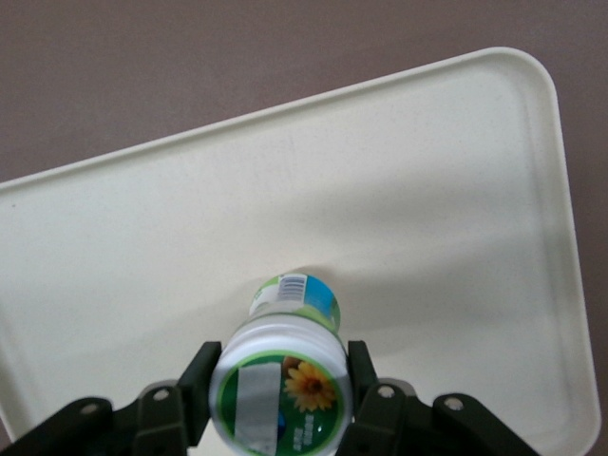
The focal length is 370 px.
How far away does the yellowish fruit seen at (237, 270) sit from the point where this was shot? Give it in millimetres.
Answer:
No yellowish fruit visible
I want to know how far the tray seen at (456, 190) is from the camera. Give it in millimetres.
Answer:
219 mm
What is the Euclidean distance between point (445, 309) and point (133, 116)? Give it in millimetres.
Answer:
227 mm
